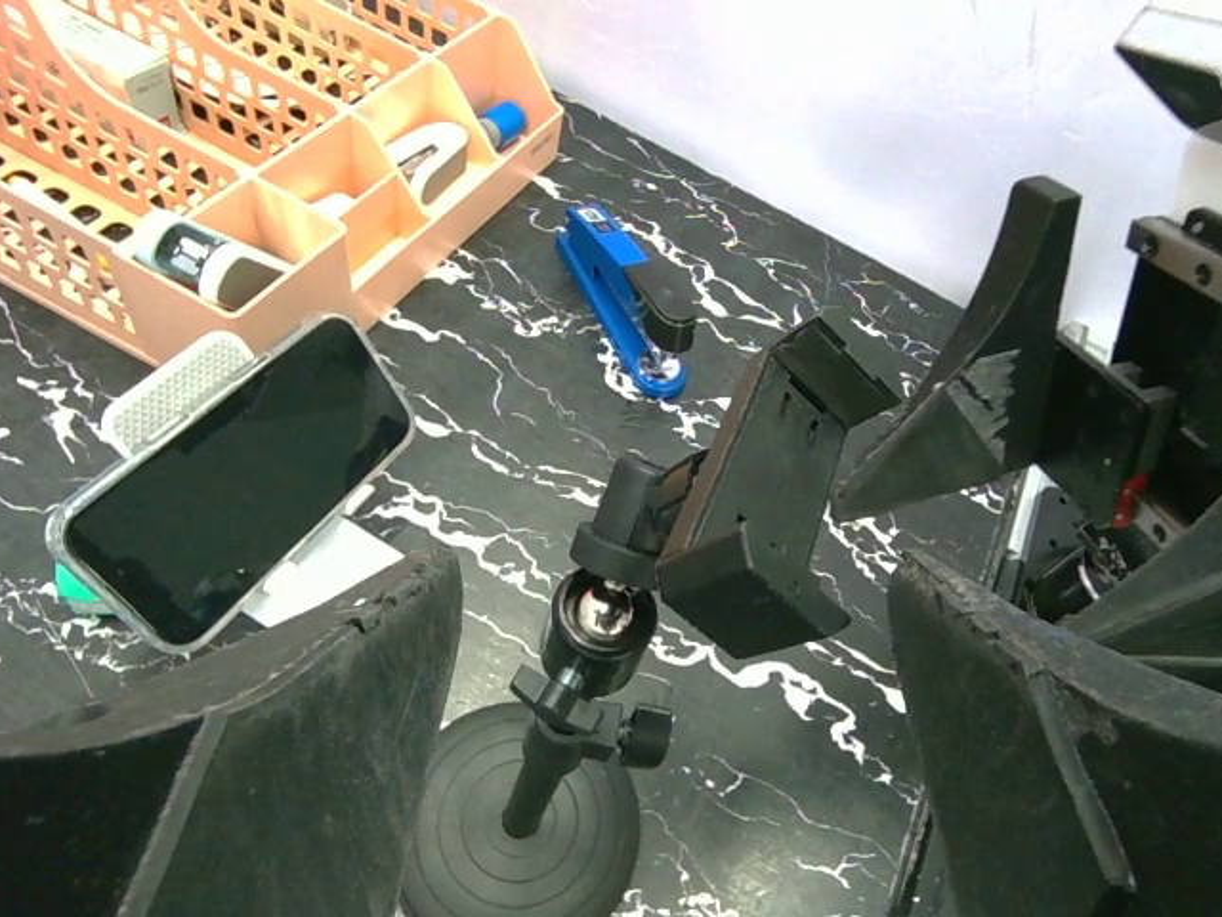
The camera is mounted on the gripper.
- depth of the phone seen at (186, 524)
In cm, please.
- Approx. 31.9 cm
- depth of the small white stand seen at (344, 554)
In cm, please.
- Approx. 42.0 cm
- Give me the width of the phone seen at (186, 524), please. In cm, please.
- Approx. 7.2 cm
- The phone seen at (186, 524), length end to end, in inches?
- Approx. 5.9 in
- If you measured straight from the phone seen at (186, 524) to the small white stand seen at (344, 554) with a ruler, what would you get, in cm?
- Approx. 10.6 cm
